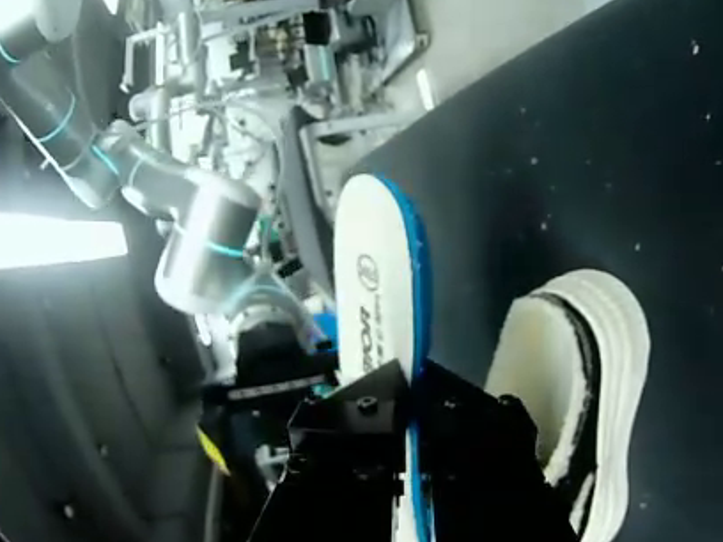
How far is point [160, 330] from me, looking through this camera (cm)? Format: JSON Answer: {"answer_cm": 438.4}
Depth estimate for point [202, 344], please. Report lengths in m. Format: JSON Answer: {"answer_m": 5.057}
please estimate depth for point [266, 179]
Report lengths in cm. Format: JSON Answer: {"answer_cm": 414.1}
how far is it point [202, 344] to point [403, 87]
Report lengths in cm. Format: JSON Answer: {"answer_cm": 458.5}
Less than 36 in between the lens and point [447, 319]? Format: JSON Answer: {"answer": true}
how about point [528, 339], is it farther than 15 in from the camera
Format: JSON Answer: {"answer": false}
